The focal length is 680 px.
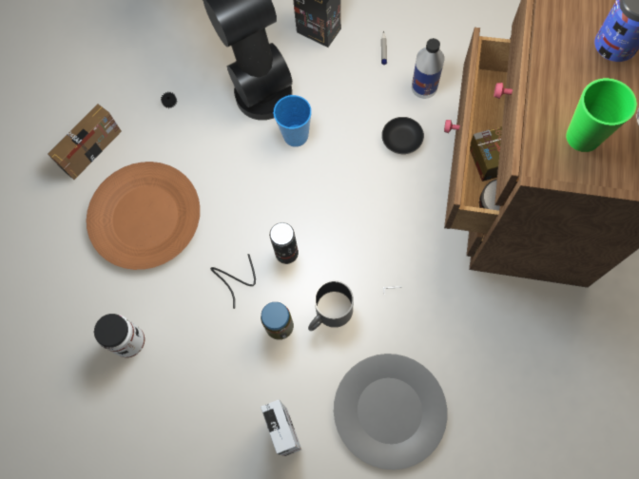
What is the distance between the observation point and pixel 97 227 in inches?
61.00

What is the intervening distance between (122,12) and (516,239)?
1.17 m

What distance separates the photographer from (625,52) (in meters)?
1.10

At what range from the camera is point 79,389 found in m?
1.45

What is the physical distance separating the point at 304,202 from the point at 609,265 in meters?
0.65

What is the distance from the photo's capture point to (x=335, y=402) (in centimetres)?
140.4

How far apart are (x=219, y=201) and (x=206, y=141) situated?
0.16 meters

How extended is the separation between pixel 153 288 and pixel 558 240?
0.86 metres

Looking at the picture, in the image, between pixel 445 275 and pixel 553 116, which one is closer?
pixel 553 116

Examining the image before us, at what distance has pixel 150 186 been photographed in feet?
5.22

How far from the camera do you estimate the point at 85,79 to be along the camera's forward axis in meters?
1.70

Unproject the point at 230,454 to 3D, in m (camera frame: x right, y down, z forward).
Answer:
(-0.184, 0.444, 1.391)

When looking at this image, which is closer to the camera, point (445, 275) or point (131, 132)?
point (445, 275)

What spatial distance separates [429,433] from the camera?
4.533 feet

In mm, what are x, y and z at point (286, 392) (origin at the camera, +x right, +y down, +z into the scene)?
(-70, 324, 1428)

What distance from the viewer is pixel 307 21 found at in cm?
164.6
